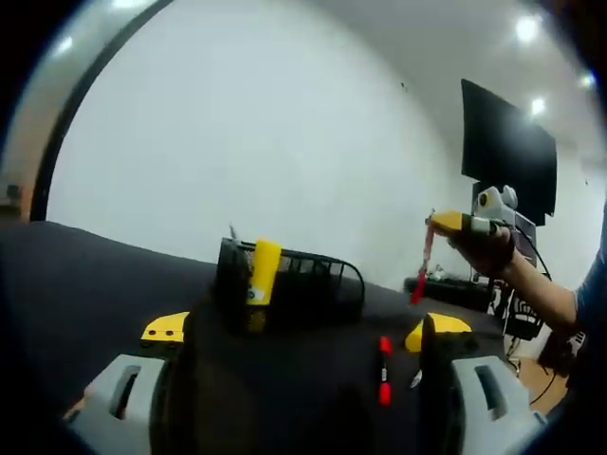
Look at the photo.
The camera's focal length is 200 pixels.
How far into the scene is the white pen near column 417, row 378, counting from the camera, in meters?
0.133 m
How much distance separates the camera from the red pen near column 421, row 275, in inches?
9.5 in
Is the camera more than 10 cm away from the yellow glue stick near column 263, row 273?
Yes
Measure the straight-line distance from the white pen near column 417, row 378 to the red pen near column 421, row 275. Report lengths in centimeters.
14.4 cm
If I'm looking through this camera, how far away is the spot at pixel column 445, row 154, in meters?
1.703 m
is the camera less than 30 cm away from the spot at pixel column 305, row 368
Yes
